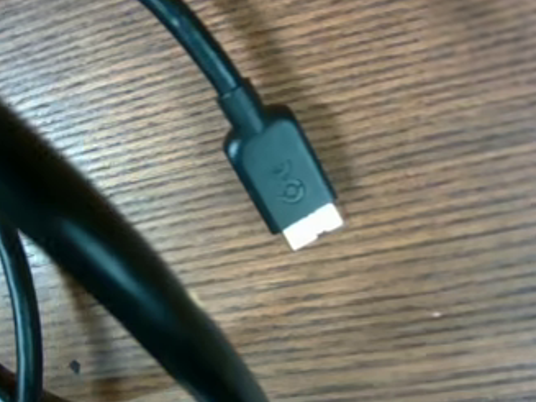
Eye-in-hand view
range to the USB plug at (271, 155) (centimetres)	10.4
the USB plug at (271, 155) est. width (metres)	0.015
